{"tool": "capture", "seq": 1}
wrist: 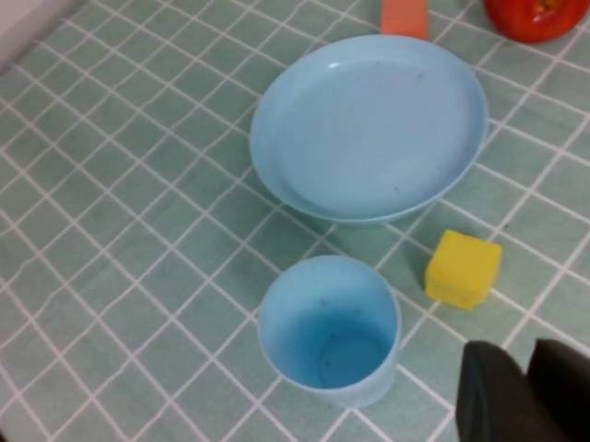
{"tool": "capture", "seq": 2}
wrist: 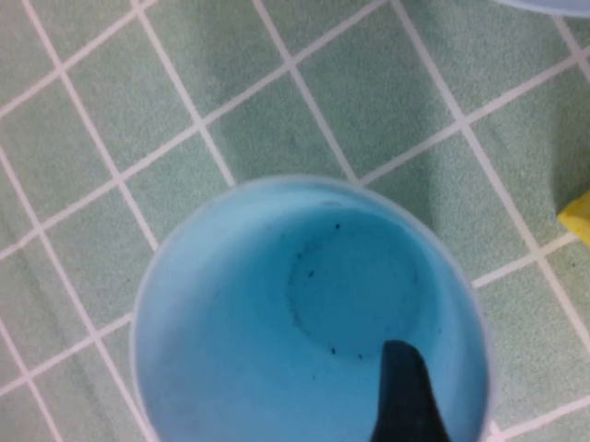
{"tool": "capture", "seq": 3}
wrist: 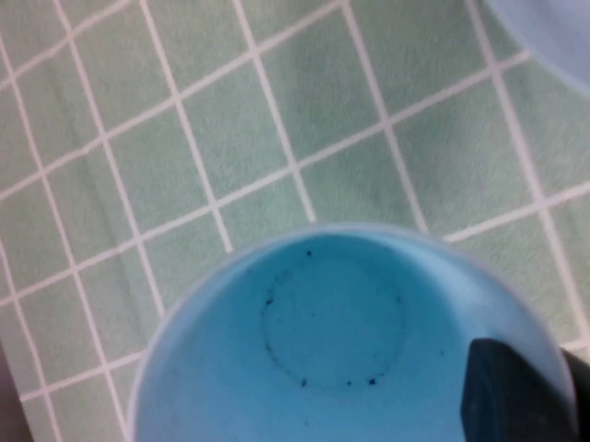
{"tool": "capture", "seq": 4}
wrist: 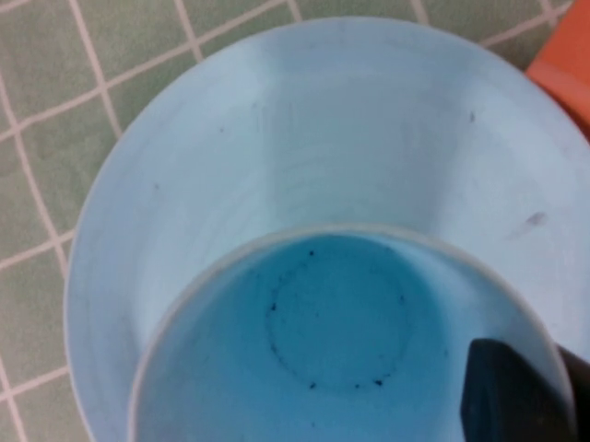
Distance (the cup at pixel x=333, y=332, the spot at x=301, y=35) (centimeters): 11
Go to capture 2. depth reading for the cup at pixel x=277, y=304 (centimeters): 20
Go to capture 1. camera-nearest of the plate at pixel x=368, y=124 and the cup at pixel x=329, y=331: cup
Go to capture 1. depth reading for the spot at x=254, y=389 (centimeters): 38
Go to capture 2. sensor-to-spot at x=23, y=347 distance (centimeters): 24
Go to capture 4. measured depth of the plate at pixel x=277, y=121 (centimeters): 21
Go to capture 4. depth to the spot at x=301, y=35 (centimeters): 20
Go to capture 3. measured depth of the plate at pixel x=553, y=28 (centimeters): 19
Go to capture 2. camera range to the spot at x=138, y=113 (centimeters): 22
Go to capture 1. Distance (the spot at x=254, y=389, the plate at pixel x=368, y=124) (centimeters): 23
